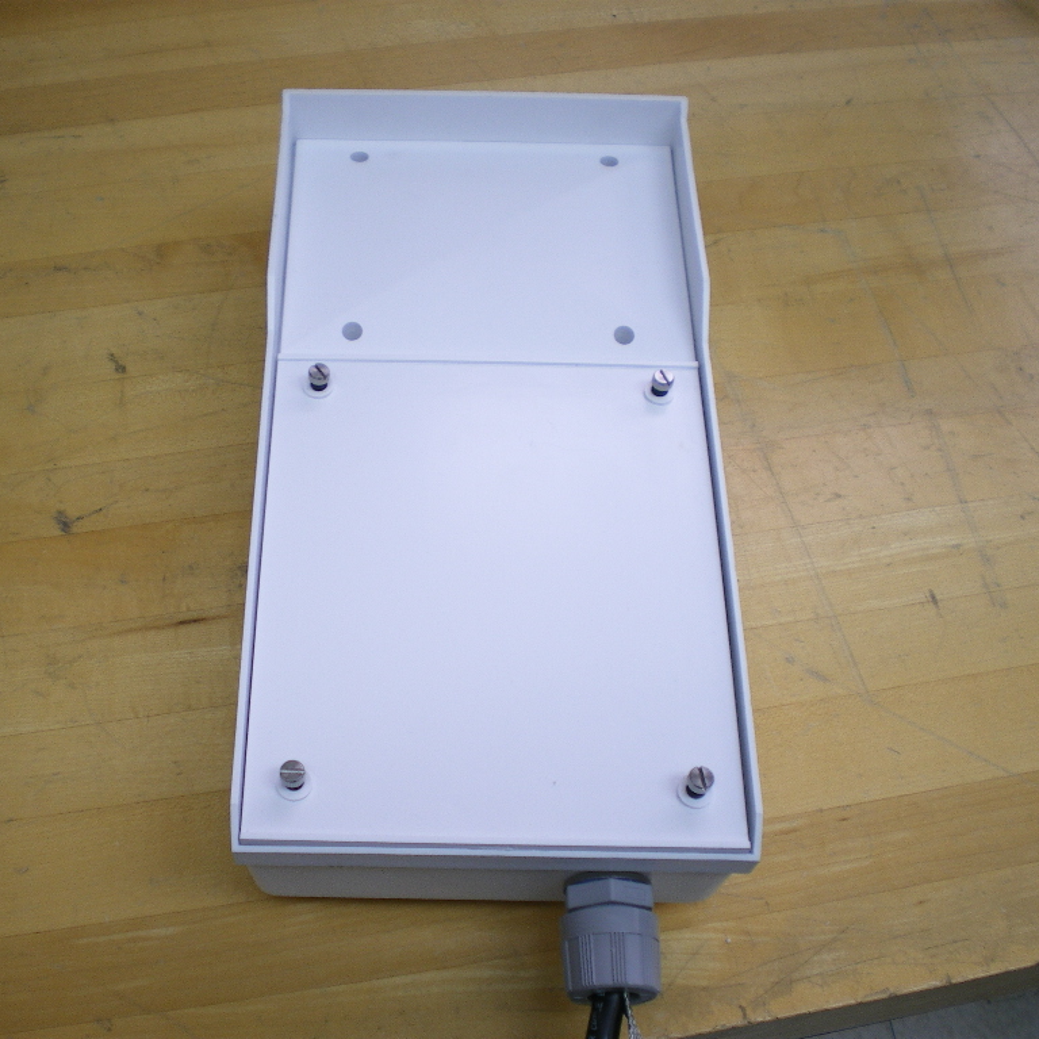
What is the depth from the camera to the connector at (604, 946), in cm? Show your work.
Opposite edges: (633, 876), (633, 1003)
Real size across the view ≈ 4.4 cm
Size in the image = 1003 - 876 = 127 px
Focal length ≈ 1440 px
Distance = focal length · real size / size in the image = 1440 · 4.4 / 127 = 49.9 cm
